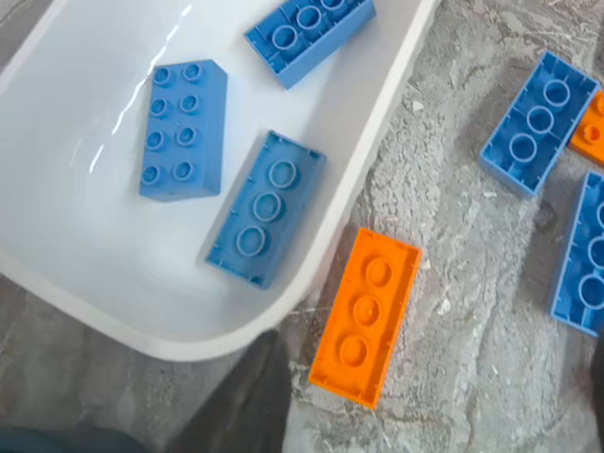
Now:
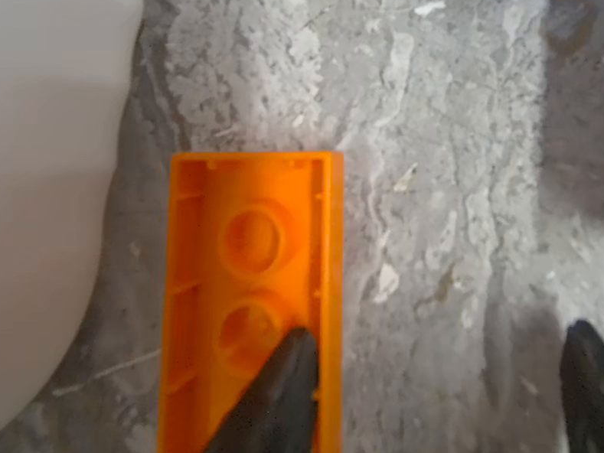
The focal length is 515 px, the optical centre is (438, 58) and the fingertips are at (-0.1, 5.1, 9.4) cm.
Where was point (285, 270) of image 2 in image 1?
[386, 288]
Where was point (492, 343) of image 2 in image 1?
[483, 346]
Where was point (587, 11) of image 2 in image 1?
[554, 217]
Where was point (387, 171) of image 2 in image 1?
[456, 258]
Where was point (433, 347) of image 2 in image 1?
[458, 340]
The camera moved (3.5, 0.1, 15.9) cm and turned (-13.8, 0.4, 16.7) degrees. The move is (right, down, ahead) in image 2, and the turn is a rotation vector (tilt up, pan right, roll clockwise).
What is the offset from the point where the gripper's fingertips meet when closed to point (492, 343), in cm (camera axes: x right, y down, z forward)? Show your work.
Same point in image 1: (483, 346)
Lens distortion: small, but non-square pixels can throw off triangulation
Estimated depth ~ 10.2 cm
Right of the camera ~ 1.1 cm
Down from the camera ~ 5.3 cm
From the fingertips = (right, down, depth) - fingertips = (1.1, 5.3, 10.2) - (-0.1, 5.1, 9.4) = (1.2, 0.2, 0.8) cm
Between the fingers? maybe
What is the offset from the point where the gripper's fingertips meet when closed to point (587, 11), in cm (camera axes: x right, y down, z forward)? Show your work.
Same point in image 1: (554, 217)
Lens distortion: small, but non-square pixels can throw off triangulation
Estimated depth ~ 10.8 cm
Right of the camera = (x - centre x) * depth / focal length = (587 - 438) * 10.8 / 515 = 3.1 cm
Down from the camera = (y - centre y) * depth / focal length = (11 - 58) * 10.8 / 515 = -1.0 cm
From the fingertips = (right, down, depth) - fingertips = (3.1, -1.0, 10.8) - (-0.1, 5.1, 9.4) = (3.2, -6.1, 1.4) cm
Between the fingers? no
